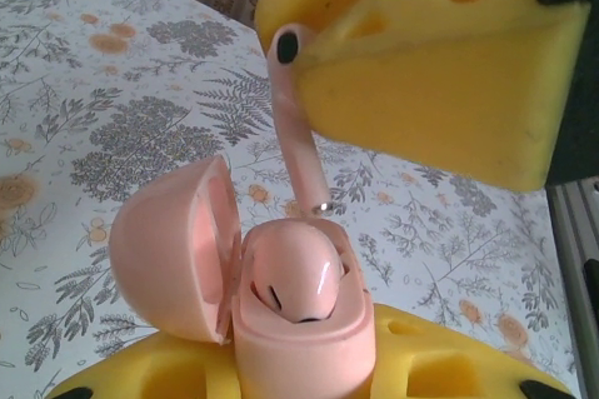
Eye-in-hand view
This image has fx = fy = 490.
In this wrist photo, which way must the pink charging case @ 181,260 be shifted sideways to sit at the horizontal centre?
Right
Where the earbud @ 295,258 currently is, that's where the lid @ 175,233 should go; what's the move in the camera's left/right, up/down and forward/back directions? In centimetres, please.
Right: 1.5 cm; down: 0.4 cm; forward: 0.4 cm
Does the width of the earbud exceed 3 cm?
No
